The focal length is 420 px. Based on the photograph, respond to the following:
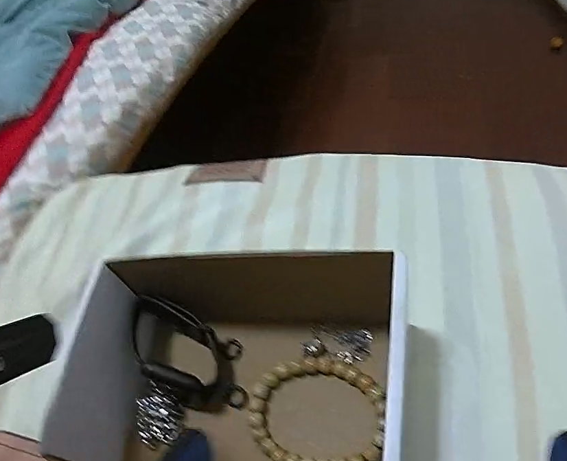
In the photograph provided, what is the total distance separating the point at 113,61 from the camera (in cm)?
63.7

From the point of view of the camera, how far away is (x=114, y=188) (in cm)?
41.7

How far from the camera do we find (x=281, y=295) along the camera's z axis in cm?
23.4

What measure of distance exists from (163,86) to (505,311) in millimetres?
609

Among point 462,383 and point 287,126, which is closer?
point 462,383

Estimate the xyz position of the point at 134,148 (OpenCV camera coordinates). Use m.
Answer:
(-0.230, -0.130, 0.613)

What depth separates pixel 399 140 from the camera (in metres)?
1.041

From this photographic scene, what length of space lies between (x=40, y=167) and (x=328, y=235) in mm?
411

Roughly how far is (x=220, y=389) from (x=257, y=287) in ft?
0.223

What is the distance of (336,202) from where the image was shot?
1.032 ft

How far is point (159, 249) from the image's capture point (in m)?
0.333

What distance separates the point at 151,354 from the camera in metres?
0.272

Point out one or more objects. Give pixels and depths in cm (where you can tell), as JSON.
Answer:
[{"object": "striped cloth", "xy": [519, 295], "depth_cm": 22.6}, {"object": "black strap", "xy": [176, 376], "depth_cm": 21.9}, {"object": "white box", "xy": [81, 384], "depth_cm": 21.0}, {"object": "small ring", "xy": [237, 397]}]

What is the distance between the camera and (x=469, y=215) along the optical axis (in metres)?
0.274

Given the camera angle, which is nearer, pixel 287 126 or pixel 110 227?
pixel 110 227

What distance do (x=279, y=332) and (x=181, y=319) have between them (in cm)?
6.2

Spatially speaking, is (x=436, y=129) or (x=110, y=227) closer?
(x=110, y=227)

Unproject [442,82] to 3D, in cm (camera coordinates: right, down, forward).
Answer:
(45.5, -47.3, 118.3)
